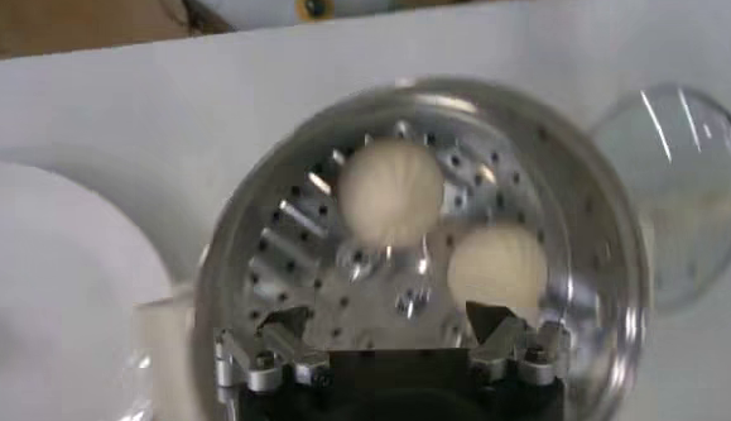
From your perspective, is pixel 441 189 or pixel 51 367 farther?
pixel 51 367

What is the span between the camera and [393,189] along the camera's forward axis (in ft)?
0.860

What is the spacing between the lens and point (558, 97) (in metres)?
0.493

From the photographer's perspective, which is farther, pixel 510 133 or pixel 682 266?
pixel 682 266

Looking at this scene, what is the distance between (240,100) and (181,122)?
62 mm

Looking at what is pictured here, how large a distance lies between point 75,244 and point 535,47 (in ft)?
1.749

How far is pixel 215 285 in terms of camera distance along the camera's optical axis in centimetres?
26.0

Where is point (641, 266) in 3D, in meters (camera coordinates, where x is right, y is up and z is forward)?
(0.184, -0.037, 0.268)

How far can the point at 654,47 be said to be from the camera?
509mm

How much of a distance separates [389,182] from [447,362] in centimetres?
13.1

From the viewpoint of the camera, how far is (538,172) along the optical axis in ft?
1.030

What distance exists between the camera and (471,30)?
0.464 m

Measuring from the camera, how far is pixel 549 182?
0.312 m

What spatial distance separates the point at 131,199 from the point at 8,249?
0.390 feet

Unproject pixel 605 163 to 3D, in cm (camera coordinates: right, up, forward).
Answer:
(15.1, 2.9, 25.6)

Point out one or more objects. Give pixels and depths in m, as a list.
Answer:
- steamer (601, 223): 0.282 m

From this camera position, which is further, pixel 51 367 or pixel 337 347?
pixel 51 367

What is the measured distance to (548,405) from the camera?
0.135 metres
